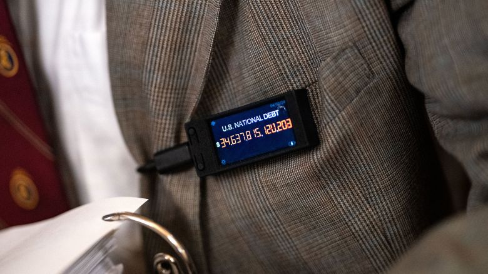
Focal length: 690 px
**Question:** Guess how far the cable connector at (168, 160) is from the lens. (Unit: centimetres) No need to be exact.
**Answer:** The depth of the cable connector at (168, 160) is 37 centimetres.

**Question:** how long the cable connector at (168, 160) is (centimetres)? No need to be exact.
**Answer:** The true length of the cable connector at (168, 160), not its pixel size, is 3 centimetres.

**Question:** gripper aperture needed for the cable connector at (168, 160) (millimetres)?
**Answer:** Measured across, the cable connector at (168, 160) comes to 12 millimetres.

